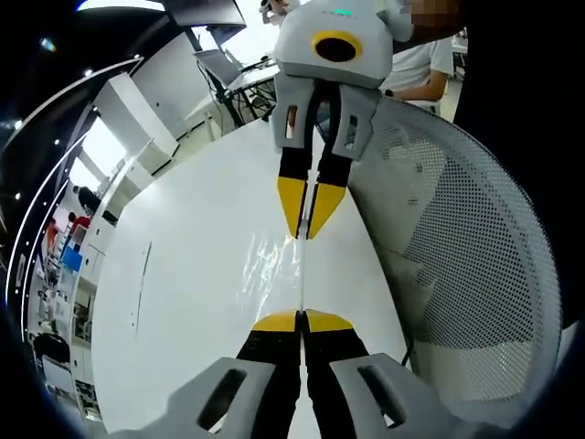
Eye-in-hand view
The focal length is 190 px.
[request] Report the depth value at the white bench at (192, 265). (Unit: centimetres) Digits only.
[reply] 36.1
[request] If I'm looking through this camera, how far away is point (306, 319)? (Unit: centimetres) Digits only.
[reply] 10.0
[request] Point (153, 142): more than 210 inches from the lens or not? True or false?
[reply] false
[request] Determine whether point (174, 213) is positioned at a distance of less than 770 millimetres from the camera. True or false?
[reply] true
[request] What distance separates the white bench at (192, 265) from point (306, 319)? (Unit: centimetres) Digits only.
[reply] 35.1
